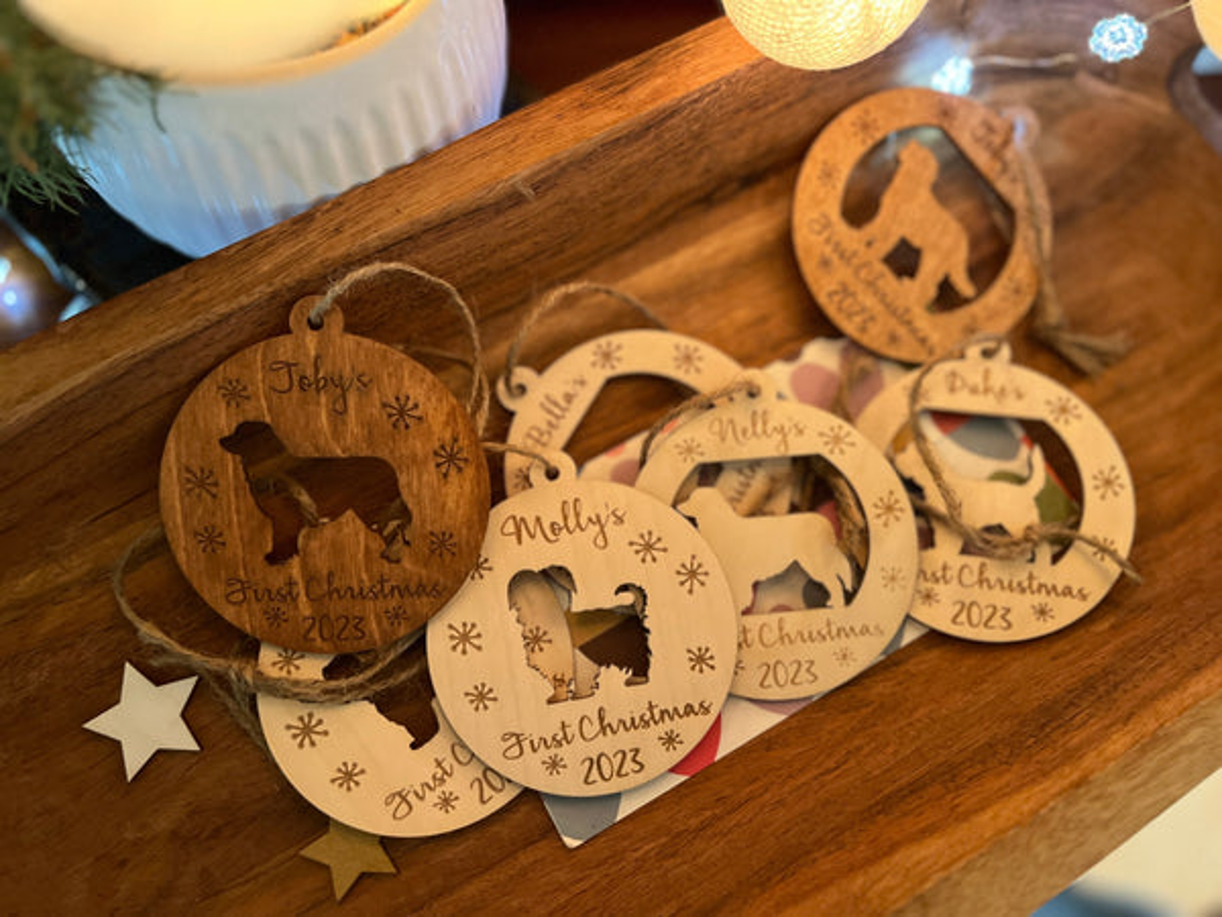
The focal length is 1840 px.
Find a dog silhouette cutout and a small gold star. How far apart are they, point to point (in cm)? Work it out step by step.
Dog silhouette cutout: at (318, 492), depth ~ 48.4 cm
Small gold star: at (349, 856), depth ~ 44.7 cm
Offset across the image ~ 8.9 cm
Depth offset = 48.4 - 44.7 = 3.7 cm
Straight-line distance = sqrt(offset across the image**2 + depth offset**2) = sqrt(8.9**2 + 3.7**2) = 9.6 cm
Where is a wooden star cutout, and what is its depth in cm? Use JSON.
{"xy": [147, 718], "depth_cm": 45.9}
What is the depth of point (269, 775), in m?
0.46
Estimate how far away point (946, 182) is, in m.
0.55
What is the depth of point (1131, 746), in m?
0.46
